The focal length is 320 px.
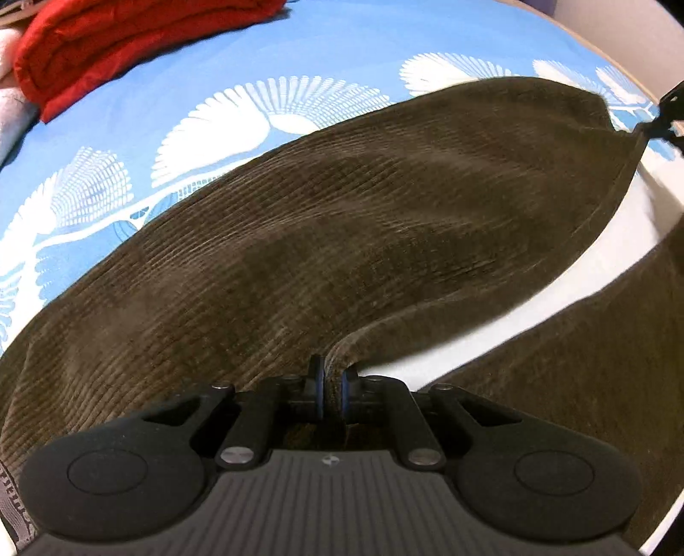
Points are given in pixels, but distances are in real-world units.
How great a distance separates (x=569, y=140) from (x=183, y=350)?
0.369m

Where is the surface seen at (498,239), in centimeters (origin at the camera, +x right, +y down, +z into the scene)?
(10.0, -2.7, 17.4)

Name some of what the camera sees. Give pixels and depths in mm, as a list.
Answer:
- red blanket (128, 47): 358 mm
- bedcover (265, 47): 377 mm
- pants (342, 222): 169 mm

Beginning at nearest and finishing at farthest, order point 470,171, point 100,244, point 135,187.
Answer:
point 470,171 < point 100,244 < point 135,187

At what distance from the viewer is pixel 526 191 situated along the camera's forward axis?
0.192 meters

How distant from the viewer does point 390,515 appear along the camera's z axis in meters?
0.042

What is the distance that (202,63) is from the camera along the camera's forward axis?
0.367 metres

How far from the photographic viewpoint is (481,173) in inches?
7.57

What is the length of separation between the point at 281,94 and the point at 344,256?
0.833ft

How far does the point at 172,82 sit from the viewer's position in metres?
0.345

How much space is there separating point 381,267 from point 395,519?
4.99 inches

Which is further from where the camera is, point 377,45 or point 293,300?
point 377,45

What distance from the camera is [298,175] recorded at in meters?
0.181

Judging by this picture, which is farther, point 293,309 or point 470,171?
point 470,171

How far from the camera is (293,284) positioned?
0.507ft

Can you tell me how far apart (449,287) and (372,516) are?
0.461 feet

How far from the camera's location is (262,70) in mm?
338

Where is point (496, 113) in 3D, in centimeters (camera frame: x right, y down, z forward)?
(14.7, -15.3, 23.0)
